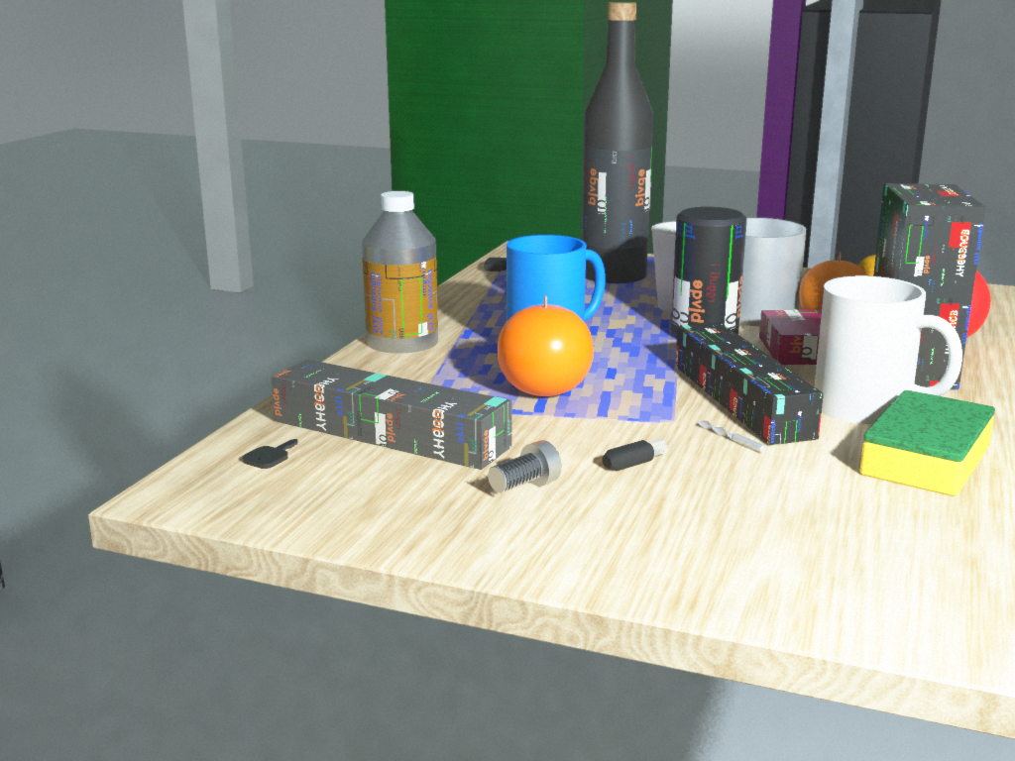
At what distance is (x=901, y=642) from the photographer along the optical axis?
64.4 centimetres

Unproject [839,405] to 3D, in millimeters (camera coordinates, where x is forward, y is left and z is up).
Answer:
(939, -269, -21)

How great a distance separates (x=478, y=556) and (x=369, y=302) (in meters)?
0.418

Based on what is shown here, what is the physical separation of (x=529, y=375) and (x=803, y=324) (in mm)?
293

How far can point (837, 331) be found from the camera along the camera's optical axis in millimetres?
924

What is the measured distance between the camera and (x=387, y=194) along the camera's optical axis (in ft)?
3.529

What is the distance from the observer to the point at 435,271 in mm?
1096

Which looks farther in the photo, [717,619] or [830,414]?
[830,414]

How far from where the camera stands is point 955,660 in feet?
2.059

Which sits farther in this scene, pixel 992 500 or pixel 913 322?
pixel 913 322

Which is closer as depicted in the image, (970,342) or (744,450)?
(744,450)

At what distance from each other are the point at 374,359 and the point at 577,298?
19.7 cm

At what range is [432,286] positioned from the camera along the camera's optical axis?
1093mm

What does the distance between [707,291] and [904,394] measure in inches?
9.53

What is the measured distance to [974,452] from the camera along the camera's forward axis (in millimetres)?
837

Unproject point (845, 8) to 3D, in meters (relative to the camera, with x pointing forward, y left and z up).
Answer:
(2.133, -0.624, 0.686)

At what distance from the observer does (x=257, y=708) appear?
1673 millimetres
